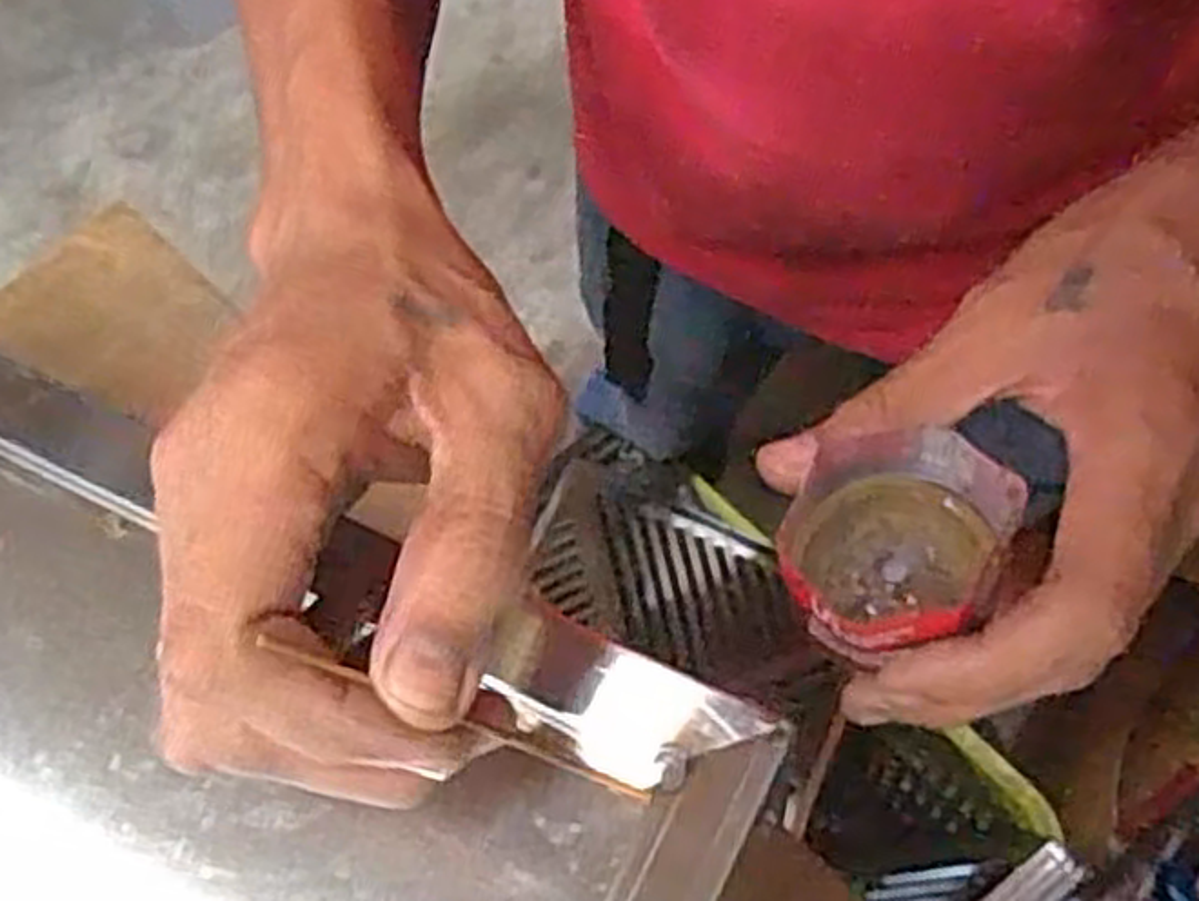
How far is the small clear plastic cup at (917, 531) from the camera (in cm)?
30.2
